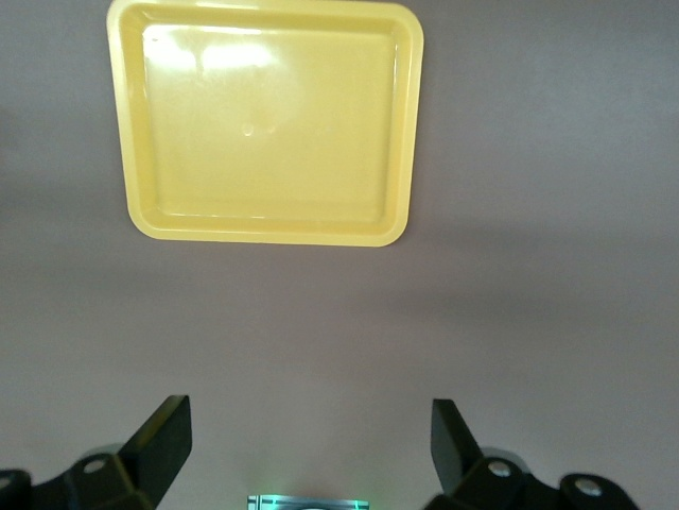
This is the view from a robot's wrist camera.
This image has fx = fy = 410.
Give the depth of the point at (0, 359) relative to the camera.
0.574m.
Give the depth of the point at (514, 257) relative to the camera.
0.543m.
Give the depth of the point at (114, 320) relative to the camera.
0.559m.
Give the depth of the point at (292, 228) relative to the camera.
0.510m.
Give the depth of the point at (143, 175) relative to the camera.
0.488m.
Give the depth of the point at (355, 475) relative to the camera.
0.645m.
